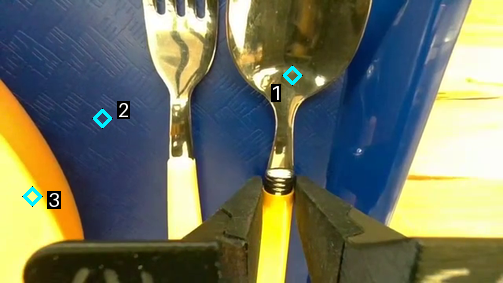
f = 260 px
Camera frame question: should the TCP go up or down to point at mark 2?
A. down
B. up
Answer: B
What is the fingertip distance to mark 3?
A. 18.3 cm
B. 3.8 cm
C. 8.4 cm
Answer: C
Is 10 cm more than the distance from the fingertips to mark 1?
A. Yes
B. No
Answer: A
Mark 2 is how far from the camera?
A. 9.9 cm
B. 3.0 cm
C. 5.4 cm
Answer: A
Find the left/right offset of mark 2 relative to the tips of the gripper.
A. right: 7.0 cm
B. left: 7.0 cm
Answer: B
